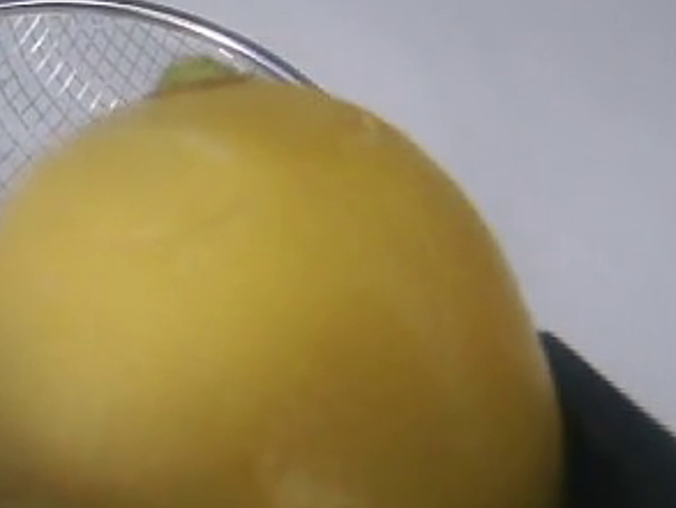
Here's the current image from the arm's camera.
[INFO] nearer item, the point at column 74, row 42 vs the point at column 511, row 437: point at column 511, row 437
[INFO] the point at column 367, row 17 depth from viewpoint (cm): 49.7
[INFO] the point at column 68, row 42 depth (from camera) (cm): 37.3
[INFO] the point at column 349, row 229 camera range (cm): 9.0
[INFO] measured depth of the point at column 95, row 365 (cm): 8.2
